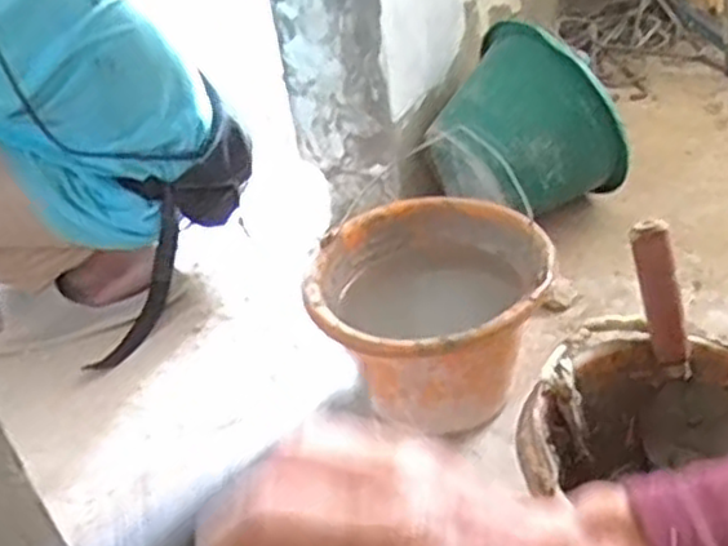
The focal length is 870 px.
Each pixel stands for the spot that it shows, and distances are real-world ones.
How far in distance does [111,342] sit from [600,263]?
613 millimetres

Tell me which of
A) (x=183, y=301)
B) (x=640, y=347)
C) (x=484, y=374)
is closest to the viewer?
(x=640, y=347)

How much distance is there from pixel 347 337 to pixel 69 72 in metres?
0.40

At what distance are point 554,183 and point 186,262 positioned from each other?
496 millimetres

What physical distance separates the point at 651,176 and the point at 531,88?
11.28 inches

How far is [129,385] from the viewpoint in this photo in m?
1.03

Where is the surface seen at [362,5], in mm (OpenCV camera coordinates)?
(-1, -303, 1008)

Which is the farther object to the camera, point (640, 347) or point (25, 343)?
point (25, 343)

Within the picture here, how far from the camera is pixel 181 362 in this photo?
1.06 metres

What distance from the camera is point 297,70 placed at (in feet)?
3.60

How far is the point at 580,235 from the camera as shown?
115.7 cm

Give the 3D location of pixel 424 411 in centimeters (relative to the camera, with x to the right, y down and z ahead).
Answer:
(6.0, 13.7, 85.9)

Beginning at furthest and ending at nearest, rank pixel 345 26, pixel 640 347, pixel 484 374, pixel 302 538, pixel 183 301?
pixel 183 301, pixel 345 26, pixel 484 374, pixel 640 347, pixel 302 538

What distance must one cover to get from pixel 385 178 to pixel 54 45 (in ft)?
1.36

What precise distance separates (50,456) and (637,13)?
3.971ft

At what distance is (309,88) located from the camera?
1.11m

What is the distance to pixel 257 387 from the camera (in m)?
1.02

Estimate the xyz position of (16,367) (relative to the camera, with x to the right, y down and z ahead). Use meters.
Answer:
(-0.401, 0.110, 1.052)

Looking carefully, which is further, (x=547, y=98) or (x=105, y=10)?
(x=547, y=98)

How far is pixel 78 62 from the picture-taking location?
91.1 centimetres

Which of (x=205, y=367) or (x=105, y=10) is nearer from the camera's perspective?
(x=105, y=10)

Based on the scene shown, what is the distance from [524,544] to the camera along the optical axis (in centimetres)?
27.8

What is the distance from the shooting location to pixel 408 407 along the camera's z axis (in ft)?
2.82
